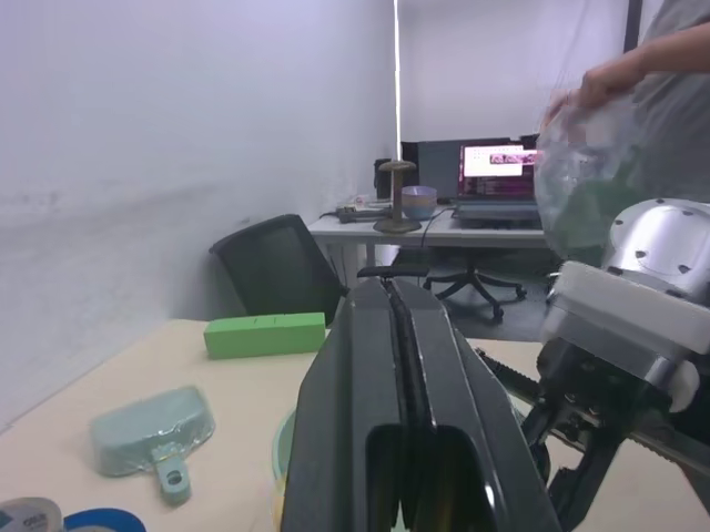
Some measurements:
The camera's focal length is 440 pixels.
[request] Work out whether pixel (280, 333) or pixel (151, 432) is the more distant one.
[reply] pixel (280, 333)
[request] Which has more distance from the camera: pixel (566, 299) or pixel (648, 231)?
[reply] pixel (648, 231)
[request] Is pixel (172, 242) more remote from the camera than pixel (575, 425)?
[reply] yes
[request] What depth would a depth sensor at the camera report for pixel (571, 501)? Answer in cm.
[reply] around 18.4 cm
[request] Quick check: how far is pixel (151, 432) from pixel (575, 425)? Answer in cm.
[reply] around 47.4 cm
